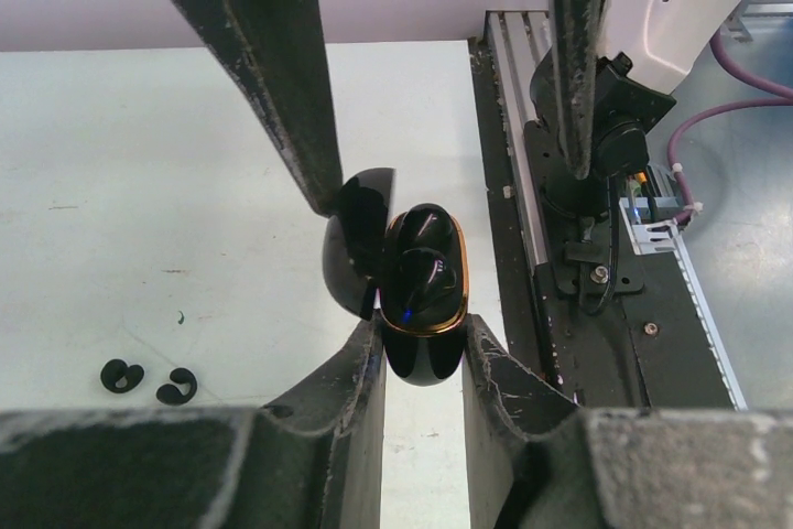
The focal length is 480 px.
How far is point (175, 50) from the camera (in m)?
0.557
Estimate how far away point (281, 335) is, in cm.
36.0
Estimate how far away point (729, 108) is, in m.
0.495
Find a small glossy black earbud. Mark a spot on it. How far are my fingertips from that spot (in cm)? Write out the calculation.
Where the fingertips would meet: pixel (429, 322), depth ≈ 14.9 cm
Small glossy black earbud: pixel (120, 377), depth ≈ 33.8 cm
Ahead = object depth − fingertip depth = 33.8 − 14.9 = 18.9 cm
Right of the fingertips ≈ -22.5 cm
Down from the fingertips ≈ 6.3 cm
Total distance = √(ahead² + right² + down²) = √(18.9² + (-22.5)² + 6.3²) = 30.1 cm
